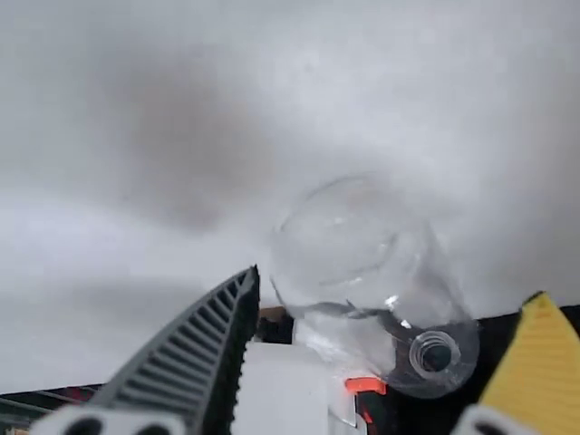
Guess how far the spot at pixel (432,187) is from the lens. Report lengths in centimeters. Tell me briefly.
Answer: The camera is 11.7 cm from the spot at pixel (432,187).
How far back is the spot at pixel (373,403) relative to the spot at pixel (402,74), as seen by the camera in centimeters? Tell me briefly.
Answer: The spot at pixel (373,403) is 11.9 cm farther back.
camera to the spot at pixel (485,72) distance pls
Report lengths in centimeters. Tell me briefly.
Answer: The depth is 8.8 cm.
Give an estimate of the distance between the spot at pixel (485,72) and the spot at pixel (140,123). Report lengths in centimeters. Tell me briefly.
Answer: Roughly 8.1 cm.
